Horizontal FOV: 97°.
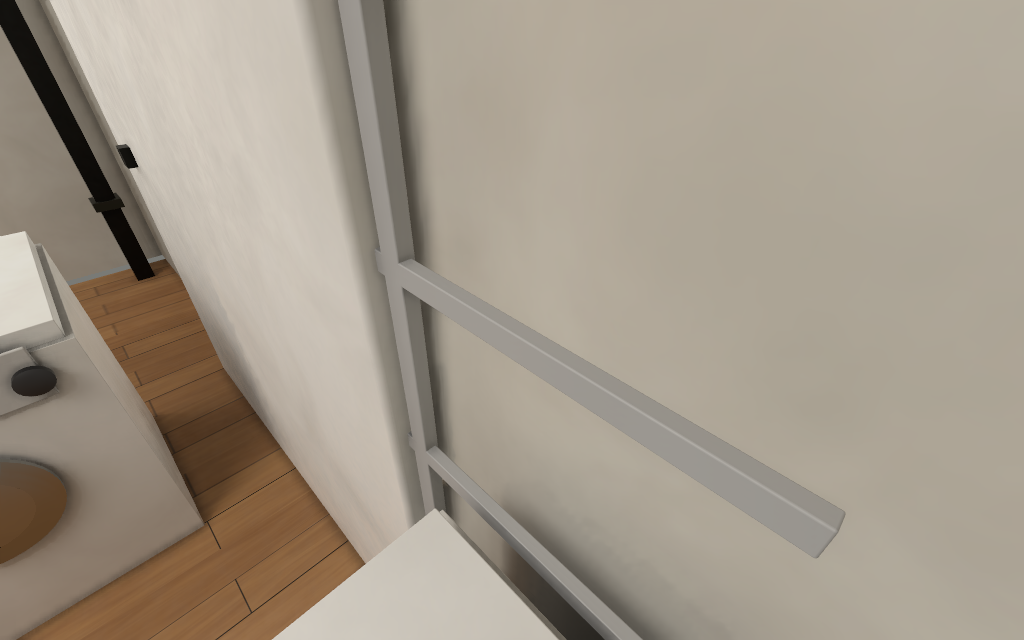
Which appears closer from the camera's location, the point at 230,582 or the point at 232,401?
the point at 230,582

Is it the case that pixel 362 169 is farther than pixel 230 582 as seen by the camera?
No

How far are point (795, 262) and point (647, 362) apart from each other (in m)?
0.145

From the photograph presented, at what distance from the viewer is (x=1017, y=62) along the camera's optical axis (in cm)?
18.2

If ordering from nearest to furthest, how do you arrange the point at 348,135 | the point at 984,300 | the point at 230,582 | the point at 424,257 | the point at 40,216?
the point at 984,300, the point at 348,135, the point at 424,257, the point at 230,582, the point at 40,216

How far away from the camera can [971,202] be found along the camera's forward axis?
8.16 inches

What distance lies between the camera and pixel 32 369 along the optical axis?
3.246ft

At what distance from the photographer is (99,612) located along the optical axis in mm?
1284

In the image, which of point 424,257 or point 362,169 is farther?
point 424,257

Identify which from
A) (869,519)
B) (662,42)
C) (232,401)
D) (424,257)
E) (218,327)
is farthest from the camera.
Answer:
(232,401)

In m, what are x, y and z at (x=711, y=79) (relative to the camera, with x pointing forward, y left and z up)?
(0.263, -0.116, 0.140)

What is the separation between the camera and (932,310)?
0.233 m

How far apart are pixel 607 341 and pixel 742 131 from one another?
0.659 ft

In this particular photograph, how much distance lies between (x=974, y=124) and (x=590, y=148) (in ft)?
0.677

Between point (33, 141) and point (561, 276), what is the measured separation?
133.97 inches

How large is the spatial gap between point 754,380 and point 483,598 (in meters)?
0.345

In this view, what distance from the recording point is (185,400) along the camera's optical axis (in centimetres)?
195.7

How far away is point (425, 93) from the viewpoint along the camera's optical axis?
0.448 m

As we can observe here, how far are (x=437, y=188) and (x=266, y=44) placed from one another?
0.203 meters

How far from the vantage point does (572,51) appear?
1.042 feet

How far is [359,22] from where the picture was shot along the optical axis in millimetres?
357

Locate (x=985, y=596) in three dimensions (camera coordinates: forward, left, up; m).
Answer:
(0.271, -0.285, -0.166)

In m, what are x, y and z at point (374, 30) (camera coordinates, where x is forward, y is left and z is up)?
(0.364, 0.111, 0.234)
